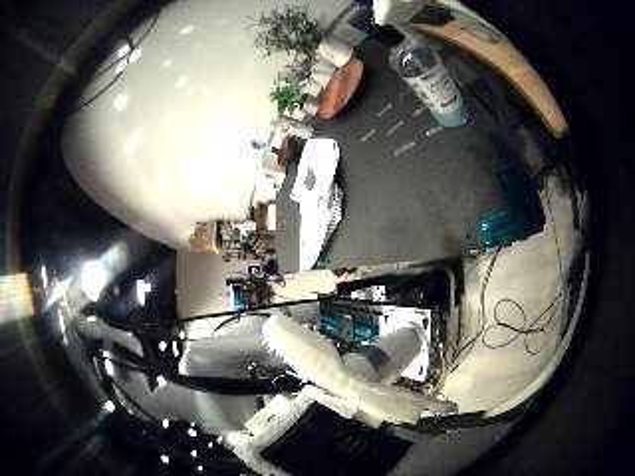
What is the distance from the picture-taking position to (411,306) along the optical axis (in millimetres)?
299

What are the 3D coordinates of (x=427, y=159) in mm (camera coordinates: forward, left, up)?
(206, -196, 132)

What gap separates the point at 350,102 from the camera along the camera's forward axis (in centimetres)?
39.3

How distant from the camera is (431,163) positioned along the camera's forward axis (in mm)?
200

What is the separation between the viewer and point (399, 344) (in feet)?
0.725

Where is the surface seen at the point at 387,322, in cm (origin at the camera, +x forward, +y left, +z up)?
(32.6, -18.5, -22.2)

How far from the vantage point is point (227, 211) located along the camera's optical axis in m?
2.150

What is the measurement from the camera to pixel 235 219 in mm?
2447

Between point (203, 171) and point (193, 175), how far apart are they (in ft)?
0.504

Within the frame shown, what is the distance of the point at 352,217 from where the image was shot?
383 millimetres

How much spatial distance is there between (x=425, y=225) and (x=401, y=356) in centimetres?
24.0

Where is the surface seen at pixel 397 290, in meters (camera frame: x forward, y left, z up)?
(0.445, -0.275, -0.185)

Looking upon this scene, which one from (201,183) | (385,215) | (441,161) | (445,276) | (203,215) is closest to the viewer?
(441,161)

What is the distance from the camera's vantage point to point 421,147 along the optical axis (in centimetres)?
21.2

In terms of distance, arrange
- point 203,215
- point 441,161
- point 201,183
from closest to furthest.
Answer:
point 441,161
point 201,183
point 203,215

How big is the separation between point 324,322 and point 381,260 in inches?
17.69

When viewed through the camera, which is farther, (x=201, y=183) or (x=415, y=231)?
(x=201, y=183)

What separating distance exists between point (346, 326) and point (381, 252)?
0.322 metres

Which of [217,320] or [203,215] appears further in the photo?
[217,320]

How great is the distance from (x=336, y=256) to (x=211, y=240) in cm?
243.0

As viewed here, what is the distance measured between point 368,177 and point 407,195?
12.0cm

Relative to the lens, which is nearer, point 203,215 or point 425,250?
point 425,250

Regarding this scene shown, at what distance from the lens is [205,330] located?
12.614ft
